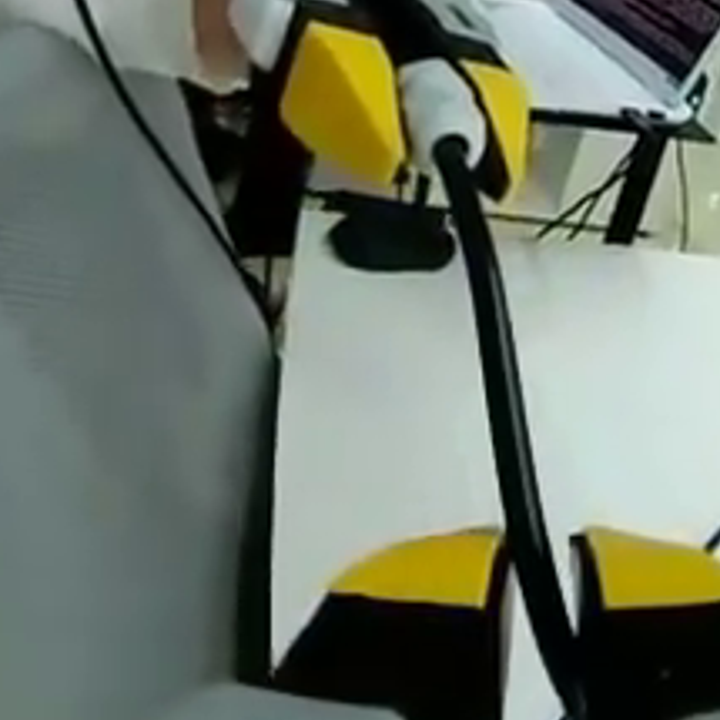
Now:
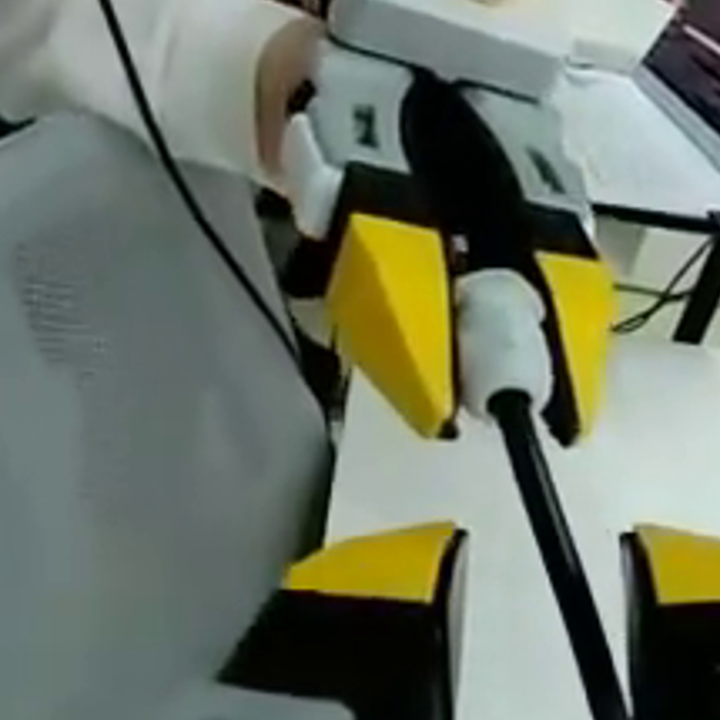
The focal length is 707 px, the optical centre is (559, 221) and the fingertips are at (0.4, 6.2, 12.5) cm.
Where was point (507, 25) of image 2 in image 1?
out of view
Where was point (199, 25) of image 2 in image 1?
out of view
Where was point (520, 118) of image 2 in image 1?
out of view
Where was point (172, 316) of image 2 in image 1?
[119, 216]
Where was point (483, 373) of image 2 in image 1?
[428, 124]
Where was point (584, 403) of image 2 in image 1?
[513, 171]
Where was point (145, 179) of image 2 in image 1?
[91, 85]
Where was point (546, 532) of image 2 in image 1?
[484, 304]
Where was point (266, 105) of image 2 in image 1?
out of view
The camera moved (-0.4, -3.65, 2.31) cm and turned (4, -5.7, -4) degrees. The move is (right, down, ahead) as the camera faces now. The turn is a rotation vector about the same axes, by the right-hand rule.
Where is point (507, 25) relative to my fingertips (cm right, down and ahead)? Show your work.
Same point in image 1: out of view, so can't triangulate
Depth: about 21.0 cm
Right of the camera: about -1.6 cm
Down from the camera: about -6.0 cm
From the fingertips = (right, down, depth) - fingertips = (-1.6, -6.0, 21.0) - (0.4, 6.2, 12.5) = (-2.0, -12.2, 8.5) cm
Would the fingertips close on that exact spot? no
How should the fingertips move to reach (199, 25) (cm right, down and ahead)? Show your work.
Same point in image 1: out of view, so can't triangulate
Depth: about 24.5 cm
Right of the camera: about -14.2 cm
Down from the camera: about -7.8 cm
From the fingertips = (right, down, depth) - fingertips = (-14.2, -7.8, 24.5) - (0.4, 6.2, 12.5) = (-14.6, -14.0, 12.0) cm
Would the fingertips close on that exact spot? no
